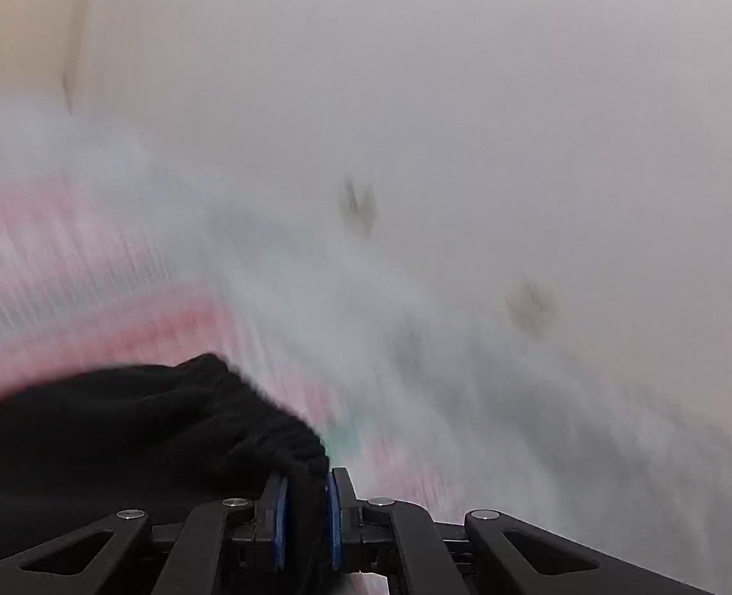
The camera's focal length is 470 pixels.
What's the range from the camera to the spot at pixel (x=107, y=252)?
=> 0.358 m.
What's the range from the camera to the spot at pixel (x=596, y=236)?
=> 0.924 m.
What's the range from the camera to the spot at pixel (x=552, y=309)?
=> 1.018 m.
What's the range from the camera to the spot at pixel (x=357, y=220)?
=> 1.257 m.
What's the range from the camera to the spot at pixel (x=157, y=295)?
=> 0.321 m.
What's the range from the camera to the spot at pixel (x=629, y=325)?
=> 0.921 m.
